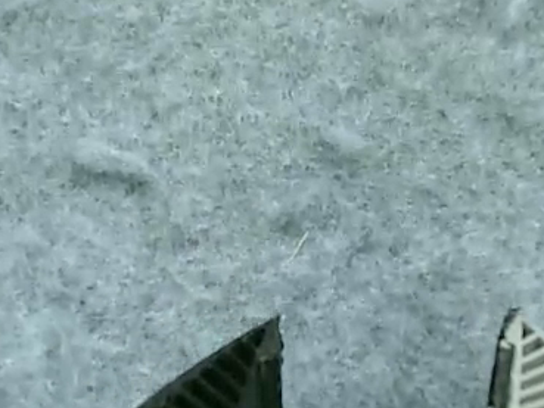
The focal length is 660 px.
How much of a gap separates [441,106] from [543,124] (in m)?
0.02

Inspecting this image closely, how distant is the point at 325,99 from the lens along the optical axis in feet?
0.47

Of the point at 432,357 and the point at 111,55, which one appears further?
the point at 111,55

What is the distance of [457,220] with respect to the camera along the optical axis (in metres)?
0.13

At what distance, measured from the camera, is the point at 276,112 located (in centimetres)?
14.5

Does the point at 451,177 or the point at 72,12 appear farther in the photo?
the point at 72,12

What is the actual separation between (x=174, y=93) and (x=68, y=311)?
5.3 cm

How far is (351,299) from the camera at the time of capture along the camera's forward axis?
13.5 centimetres

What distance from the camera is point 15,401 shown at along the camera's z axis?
144 millimetres

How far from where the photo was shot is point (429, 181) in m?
0.14

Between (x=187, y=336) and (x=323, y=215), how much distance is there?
38mm

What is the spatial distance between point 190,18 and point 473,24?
2.44 inches

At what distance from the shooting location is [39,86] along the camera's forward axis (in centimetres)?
15.8

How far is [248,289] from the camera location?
0.458ft

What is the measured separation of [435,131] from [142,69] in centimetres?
6.7

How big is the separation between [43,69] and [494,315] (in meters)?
0.11

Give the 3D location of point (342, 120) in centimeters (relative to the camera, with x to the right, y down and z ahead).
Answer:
(1.5, -1.8, 14.2)

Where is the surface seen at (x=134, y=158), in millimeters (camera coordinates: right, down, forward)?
(-30, -10, 149)

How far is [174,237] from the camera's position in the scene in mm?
144

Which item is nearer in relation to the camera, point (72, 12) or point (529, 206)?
point (529, 206)

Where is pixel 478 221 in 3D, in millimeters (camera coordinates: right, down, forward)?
(42, 4, 132)
